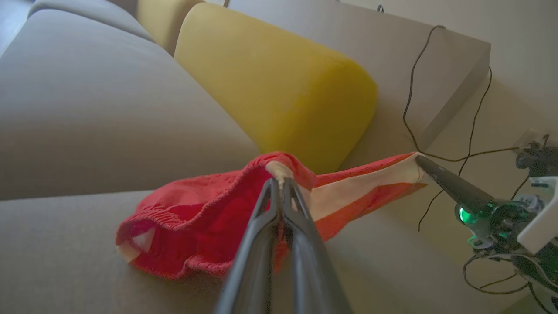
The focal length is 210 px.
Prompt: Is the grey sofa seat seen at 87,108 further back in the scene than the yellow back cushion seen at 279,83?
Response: nope

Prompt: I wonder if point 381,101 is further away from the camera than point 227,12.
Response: nope

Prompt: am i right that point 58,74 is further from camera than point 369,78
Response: nope

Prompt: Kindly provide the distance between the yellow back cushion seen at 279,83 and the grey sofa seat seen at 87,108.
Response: 18.0 in

